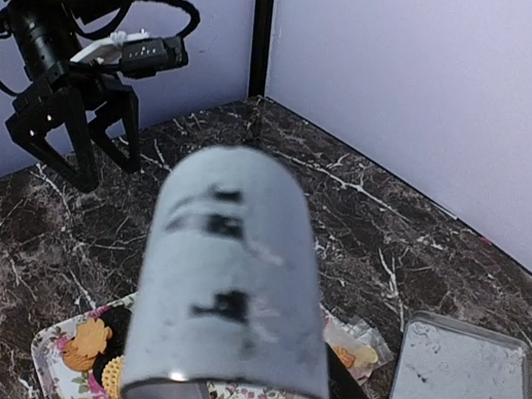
Operator: Lateral alignment with the floral tray at (59, 388): which direction should the gripper move?
Robot: Left
Operator: In this image, which way should the gripper move vertically to get closer to the floral tray at (59, 388)? Answer up or down.
Robot: Down
Operator: Suppose the gripper extends 200 mm forward. Do the fingertips end up short of the point level with the floral tray at (59, 388)? Answer yes or no.
Robot: No
